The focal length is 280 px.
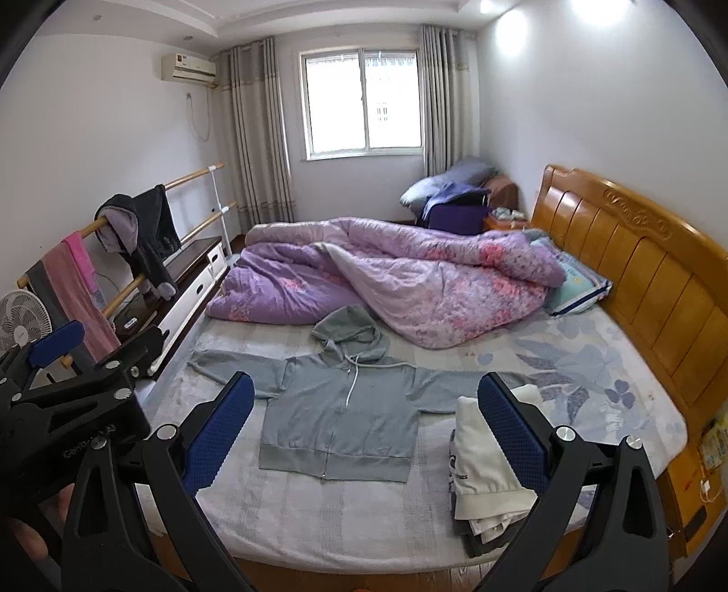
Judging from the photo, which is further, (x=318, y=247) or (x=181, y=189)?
(x=181, y=189)

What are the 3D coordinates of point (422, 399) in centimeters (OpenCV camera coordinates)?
(17.8, 32.2, 81.8)

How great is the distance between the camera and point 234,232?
3.33m

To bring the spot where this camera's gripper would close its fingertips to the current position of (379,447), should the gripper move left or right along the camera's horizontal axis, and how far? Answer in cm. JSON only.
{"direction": "right", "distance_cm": 3.9}

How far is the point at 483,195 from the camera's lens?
2.20 metres

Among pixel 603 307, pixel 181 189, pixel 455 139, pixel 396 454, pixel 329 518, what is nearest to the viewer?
pixel 329 518

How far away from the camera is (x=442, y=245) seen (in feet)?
4.12

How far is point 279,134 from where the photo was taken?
270.9cm

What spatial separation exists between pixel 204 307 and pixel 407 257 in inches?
70.01

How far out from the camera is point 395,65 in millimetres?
2481

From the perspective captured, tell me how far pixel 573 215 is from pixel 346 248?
4.567ft

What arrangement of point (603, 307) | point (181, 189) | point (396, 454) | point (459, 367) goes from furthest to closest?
point (181, 189) → point (603, 307) → point (459, 367) → point (396, 454)

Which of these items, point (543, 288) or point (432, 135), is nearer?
point (543, 288)

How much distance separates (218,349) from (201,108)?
2.89 meters

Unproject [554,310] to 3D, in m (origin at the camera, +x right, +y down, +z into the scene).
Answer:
(0.873, 0.068, 1.071)

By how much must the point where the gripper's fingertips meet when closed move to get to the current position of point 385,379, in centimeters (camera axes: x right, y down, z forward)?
(6.7, 23.9, 77.1)

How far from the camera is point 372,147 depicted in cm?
305.8

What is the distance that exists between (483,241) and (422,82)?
2.53 m

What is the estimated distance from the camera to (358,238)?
62.07 inches

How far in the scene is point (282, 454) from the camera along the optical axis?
66.7 cm

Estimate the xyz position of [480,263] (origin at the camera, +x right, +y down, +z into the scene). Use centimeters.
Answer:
(49.8, -13.9, 112.6)

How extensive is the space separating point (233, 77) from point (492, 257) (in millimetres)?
3337

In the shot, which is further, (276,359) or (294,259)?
(294,259)

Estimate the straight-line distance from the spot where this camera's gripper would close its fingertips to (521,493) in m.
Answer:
0.61

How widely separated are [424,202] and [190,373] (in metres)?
2.34

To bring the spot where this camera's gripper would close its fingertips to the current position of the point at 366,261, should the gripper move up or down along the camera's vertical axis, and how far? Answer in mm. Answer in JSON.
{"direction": "up", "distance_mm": 191}

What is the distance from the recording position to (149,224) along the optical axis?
1.43m
